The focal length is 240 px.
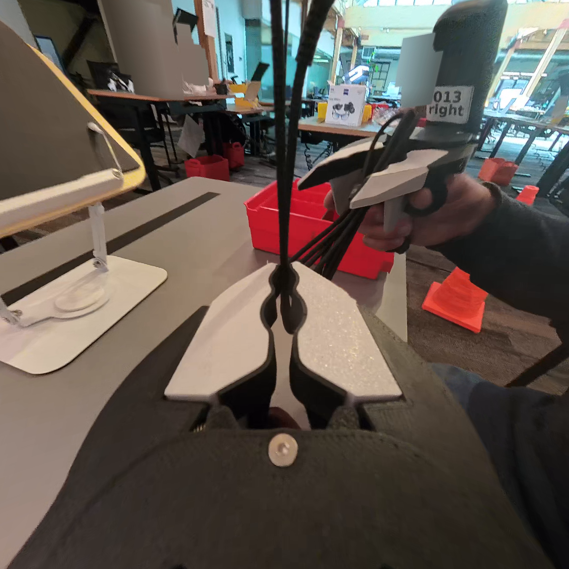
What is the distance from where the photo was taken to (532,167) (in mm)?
4221

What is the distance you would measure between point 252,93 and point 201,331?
13.290 feet

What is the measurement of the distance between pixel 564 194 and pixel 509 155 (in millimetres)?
3940

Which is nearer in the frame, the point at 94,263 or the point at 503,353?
the point at 94,263

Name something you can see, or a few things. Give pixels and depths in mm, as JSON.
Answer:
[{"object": "desk", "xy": [197, 234], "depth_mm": 566}]

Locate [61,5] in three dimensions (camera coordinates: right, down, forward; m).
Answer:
(-4.608, -5.767, 4.939)

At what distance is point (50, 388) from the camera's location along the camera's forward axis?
0.28 m

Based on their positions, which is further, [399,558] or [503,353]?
[503,353]

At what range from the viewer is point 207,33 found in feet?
11.19

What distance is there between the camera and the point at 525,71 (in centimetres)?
479.9

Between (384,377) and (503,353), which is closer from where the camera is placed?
(384,377)

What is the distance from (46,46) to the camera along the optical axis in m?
2.05

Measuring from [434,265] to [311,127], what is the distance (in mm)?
1321

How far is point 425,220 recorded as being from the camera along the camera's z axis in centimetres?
25.9

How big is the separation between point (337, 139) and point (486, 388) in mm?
1730

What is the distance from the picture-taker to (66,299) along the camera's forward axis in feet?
1.21

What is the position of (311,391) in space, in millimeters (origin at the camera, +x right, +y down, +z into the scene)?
(8, 31, 69)

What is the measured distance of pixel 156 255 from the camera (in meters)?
0.49
